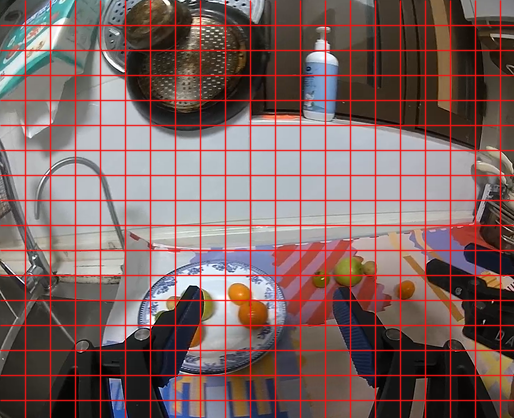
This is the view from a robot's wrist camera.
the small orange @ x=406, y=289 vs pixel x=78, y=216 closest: the small orange @ x=406, y=289
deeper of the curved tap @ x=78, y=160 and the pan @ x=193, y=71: the pan
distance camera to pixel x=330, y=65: 33 centimeters
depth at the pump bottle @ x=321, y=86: 35 centimeters
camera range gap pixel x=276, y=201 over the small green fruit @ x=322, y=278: 9 centimeters
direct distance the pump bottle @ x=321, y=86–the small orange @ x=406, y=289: 37 centimeters
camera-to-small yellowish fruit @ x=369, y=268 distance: 36 centimeters
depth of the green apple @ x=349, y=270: 33 centimeters
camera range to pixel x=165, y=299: 32 centimeters
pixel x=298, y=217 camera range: 45 centimeters
